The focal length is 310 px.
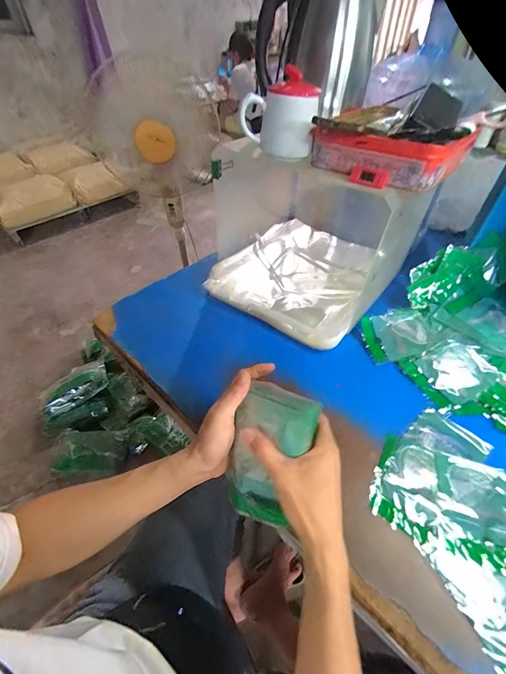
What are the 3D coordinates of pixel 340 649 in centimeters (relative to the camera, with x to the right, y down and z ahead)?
(6.9, 24.9, 24.7)

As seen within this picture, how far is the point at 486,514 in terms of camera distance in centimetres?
40.2

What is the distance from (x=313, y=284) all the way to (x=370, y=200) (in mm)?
256

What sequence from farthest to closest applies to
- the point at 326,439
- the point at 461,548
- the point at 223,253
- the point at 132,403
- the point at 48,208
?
the point at 48,208, the point at 132,403, the point at 223,253, the point at 461,548, the point at 326,439

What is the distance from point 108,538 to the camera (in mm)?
368

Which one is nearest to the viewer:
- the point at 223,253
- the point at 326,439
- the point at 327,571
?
the point at 327,571

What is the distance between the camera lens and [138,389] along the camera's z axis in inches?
48.77

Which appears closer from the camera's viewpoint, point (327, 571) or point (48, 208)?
point (327, 571)

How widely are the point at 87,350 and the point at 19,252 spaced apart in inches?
47.11

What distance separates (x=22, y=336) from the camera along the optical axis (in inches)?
62.64

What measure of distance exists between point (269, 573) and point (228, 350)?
2.152 ft

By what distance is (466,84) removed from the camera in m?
0.576

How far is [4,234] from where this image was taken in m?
2.091

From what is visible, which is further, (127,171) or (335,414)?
(127,171)

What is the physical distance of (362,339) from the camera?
1.981 ft

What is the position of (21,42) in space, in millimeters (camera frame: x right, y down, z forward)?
(-1069, -1360, 1435)

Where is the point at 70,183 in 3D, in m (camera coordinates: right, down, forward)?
(-1.198, -1.005, 2.043)

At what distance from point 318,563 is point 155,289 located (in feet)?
1.959

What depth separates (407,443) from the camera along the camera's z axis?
47.5cm

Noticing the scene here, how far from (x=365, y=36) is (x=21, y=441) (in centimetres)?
163.9

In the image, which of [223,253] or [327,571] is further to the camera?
[223,253]

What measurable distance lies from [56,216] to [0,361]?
44.65 inches

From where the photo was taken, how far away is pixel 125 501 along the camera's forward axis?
1.165 ft
